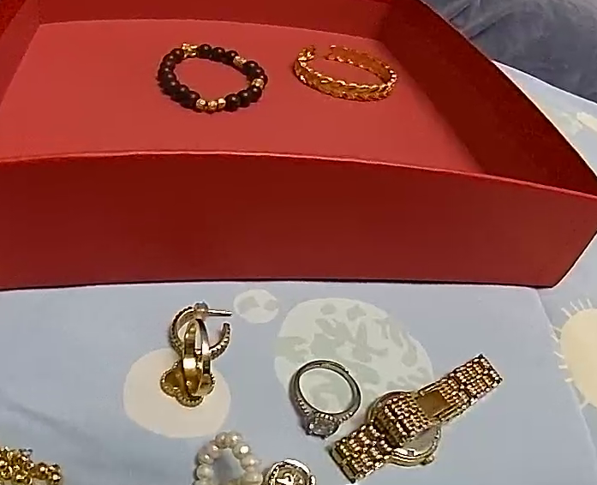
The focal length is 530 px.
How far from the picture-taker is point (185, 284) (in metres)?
0.165

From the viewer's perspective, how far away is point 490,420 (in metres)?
0.154

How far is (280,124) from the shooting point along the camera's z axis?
250mm

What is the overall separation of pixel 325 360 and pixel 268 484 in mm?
44

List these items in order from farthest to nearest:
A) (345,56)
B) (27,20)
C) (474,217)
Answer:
1. (345,56)
2. (27,20)
3. (474,217)

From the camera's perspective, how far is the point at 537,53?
2.732 feet

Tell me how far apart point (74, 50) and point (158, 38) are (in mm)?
51

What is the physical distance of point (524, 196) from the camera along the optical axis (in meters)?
0.166

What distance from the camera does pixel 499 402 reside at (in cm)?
16.0

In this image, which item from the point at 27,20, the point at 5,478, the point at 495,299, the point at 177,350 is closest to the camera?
the point at 5,478

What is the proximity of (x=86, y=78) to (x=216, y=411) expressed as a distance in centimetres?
19.7

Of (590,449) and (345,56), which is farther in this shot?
(345,56)

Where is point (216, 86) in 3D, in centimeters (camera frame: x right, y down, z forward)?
(-4.0, -8.2, 26.5)

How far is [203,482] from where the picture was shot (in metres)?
0.118

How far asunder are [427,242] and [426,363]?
0.040 metres

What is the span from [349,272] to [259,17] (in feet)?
0.766

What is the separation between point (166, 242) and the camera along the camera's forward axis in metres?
0.152

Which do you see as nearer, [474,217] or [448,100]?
[474,217]

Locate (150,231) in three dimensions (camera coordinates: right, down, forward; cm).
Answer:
(-4.2, -0.4, 14.8)

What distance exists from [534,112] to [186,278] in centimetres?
17.0

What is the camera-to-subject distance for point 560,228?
0.181m

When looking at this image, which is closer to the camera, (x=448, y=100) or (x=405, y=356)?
(x=405, y=356)

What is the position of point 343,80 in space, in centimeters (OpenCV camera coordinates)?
(2.5, -9.0, 28.3)
